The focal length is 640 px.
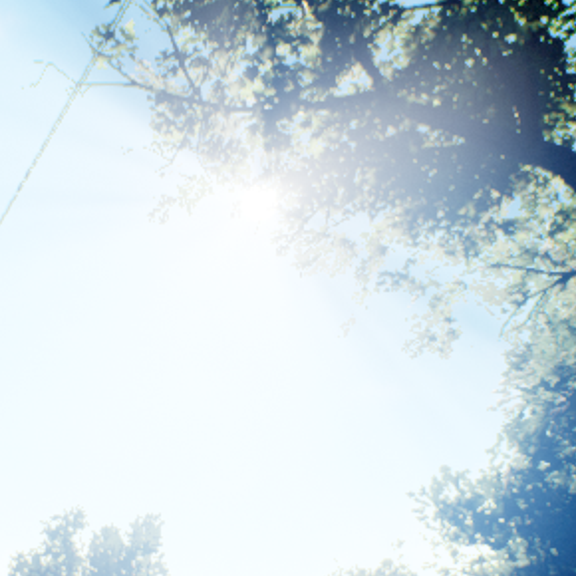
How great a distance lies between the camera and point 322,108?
12698 millimetres

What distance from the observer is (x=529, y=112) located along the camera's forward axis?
9472mm

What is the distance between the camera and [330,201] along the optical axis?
16.3 metres

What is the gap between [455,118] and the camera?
426 inches

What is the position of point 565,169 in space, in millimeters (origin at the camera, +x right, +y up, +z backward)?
(3551, 1440, -9416)

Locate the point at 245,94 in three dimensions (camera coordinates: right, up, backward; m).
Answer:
(-0.91, 3.42, -12.38)

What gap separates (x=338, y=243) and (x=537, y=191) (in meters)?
4.87

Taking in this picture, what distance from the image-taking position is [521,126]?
9985mm

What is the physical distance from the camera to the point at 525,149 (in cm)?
990

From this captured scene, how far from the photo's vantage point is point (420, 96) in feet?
37.4

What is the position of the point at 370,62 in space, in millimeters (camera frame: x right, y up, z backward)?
(1192, 3506, -11308)

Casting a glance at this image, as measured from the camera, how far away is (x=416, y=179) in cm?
1237

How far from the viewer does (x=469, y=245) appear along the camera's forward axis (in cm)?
1205
